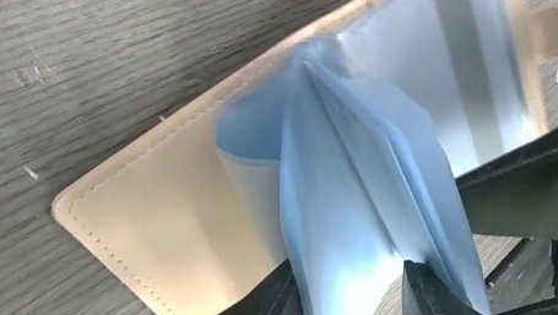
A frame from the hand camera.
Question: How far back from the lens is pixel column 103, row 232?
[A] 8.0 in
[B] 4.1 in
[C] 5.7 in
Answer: [C]

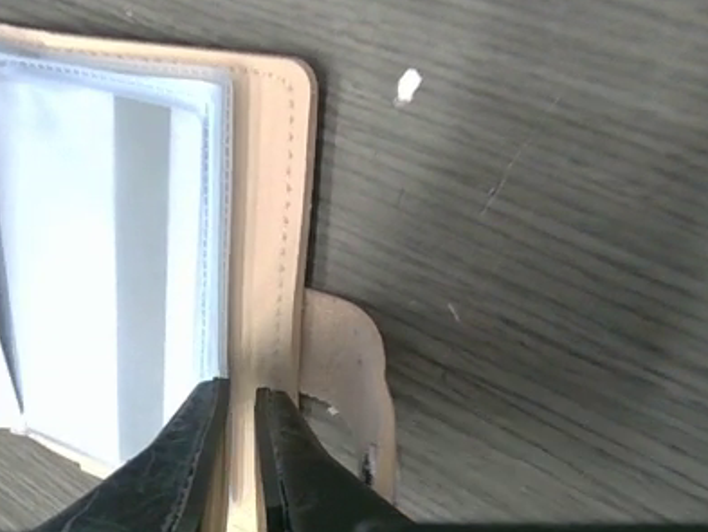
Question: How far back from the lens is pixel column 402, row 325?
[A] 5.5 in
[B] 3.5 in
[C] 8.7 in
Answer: [A]

